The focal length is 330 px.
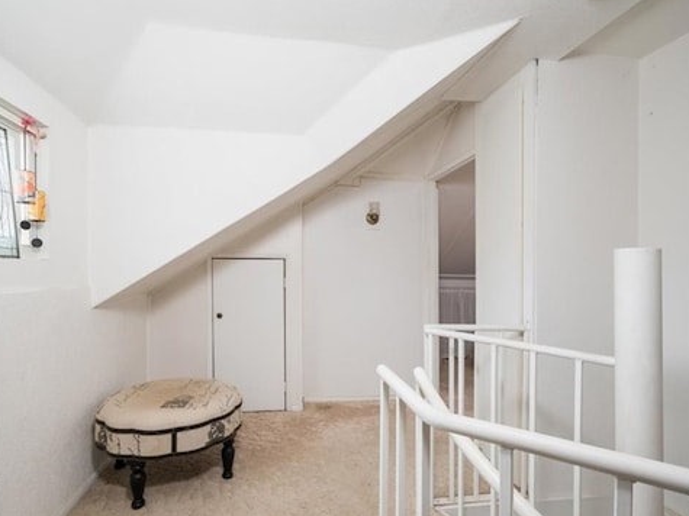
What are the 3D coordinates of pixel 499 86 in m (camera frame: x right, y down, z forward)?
(0.89, -0.99, 2.03)

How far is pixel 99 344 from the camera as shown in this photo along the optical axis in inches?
71.0

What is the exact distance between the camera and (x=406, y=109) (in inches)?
68.1

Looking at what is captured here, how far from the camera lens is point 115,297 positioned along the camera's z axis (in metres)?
1.91

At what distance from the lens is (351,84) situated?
177 cm

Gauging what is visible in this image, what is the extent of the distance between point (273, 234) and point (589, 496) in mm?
2636

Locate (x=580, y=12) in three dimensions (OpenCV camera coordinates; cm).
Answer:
(95, -100, 146)

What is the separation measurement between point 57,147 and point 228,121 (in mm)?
821

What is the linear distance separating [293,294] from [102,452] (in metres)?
1.63

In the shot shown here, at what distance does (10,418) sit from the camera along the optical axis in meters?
1.18

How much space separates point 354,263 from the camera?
3.10 metres

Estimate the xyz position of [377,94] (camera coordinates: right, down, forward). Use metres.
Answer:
(0.16, -0.82, 1.73)

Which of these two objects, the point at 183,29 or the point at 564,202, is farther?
the point at 564,202

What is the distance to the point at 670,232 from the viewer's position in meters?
1.73

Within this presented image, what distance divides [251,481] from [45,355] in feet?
3.93

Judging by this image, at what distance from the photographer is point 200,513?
1.51 meters

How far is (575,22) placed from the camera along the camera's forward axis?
1516 mm

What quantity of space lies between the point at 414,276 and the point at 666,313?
1745 millimetres

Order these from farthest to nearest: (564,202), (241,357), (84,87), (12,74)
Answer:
(241,357) → (564,202) → (84,87) → (12,74)

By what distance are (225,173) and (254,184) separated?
0.18 metres

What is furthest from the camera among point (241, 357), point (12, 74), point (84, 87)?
point (241, 357)

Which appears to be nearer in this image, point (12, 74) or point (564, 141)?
point (12, 74)
